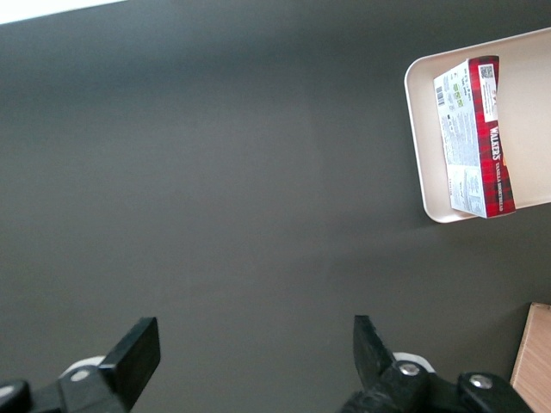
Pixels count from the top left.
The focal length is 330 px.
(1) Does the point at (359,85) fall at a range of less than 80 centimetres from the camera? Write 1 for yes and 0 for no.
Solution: 1
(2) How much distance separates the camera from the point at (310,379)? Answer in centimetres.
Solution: 59.7 centimetres
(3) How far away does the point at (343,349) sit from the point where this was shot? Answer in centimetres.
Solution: 58.7 centimetres
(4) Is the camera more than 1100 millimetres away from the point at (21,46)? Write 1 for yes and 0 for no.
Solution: 0
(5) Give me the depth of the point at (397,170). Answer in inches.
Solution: 21.5 inches
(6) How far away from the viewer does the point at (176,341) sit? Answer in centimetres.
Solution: 59.9 centimetres
